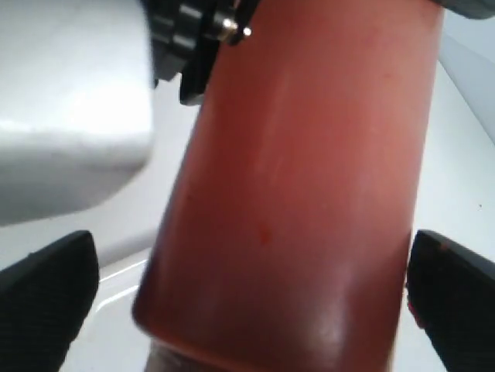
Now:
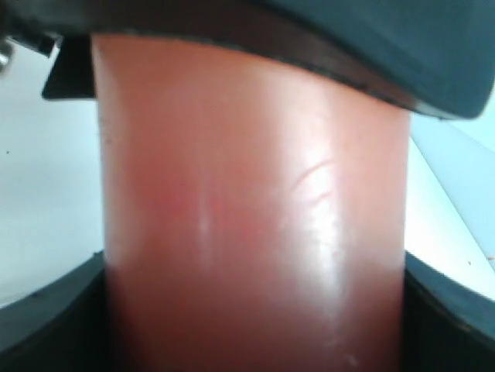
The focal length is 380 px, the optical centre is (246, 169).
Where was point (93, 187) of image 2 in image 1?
[174, 157]
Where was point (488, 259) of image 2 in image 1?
out of view
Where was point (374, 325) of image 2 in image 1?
on the gripper
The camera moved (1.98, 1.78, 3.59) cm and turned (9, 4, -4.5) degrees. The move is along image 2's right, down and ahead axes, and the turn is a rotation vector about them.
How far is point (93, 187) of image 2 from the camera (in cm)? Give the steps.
Match in image 1: (174, 157)
Lens distortion: small
With the camera's turn undone = (174, 157) rotated by (-9, -4, 4.5) degrees = (144, 210)
Parallax in x = 144 - 93 = 51 px
Pixels from centre = 144 - 246 = -102 px
Depth = (focal length * move right - pixels from centre * move ahead) / parallax = (380 * 1.98 - (-102) * 3.59) / 51 = (752.4 - (-366.18)) / 51 = 1118.58 / 51 = 21.9 cm
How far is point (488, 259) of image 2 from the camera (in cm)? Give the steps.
Match in image 1: out of view, so can't triangulate
Estimated depth: about 40.1 cm
